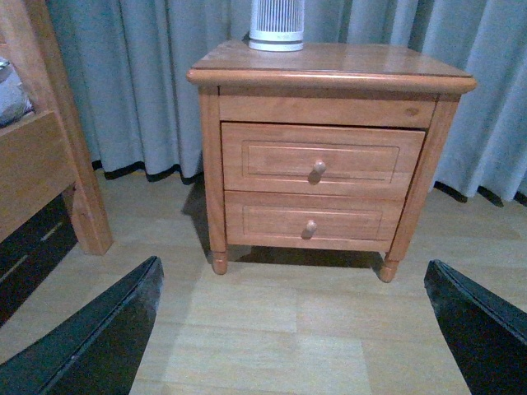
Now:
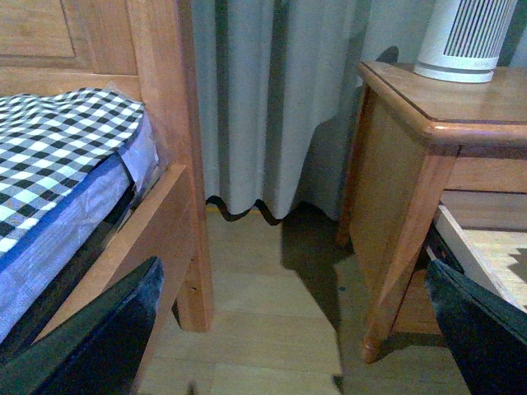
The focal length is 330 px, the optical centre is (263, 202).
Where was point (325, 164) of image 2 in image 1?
hidden
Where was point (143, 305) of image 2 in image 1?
on the gripper
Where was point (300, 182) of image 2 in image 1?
hidden
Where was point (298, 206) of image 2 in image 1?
hidden
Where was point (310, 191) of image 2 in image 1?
hidden
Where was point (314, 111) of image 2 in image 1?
hidden
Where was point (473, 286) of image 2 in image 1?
on the gripper
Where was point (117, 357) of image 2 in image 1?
on the gripper
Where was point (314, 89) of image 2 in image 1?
hidden
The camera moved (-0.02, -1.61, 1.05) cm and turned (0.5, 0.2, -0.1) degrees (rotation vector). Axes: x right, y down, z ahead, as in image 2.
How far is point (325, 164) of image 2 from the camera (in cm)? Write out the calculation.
Same point in image 1: hidden, so can't triangulate
Estimated depth ~ 92.8 cm
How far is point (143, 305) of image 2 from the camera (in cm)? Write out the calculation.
Same point in image 1: it moves with the camera, so can't triangulate
Estimated depth ~ 8.8 cm
